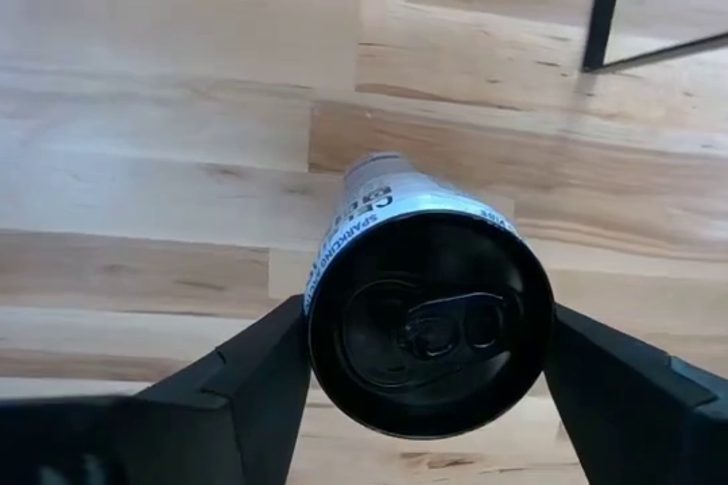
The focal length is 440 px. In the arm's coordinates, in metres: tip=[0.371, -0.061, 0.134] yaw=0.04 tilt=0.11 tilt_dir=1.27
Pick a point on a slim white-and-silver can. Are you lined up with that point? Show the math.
Slim white-and-silver can: at (426, 317)
Where the gripper would land: (440, 317)
Offset right in the picture ~ -0.005 m
Offset up in the picture ~ 0.006 m
Picture right, in the arm's axes = (cos(yaw), sin(yaw)) = (cos(0.04), sin(0.04)) = (0.999, 0.040)
Picture up, in the arm's axes = (-sin(yaw), cos(yaw)) = (-0.040, 0.999)
Move = offset right * picture right + offset up * picture up = -0.005 * (0.999, 0.040) + 0.006 * (-0.040, 0.999) = (-0.005, 0.006) m
New position = tip + move = (0.371, -0.061) + (-0.005, 0.006) = (0.366, -0.055) m
Distance to move = sqrt((-0.005)**2 + 0.006**2) = 0.008 m
Lined up (within 0.02 m)? 0.008 < 0.02, so yes
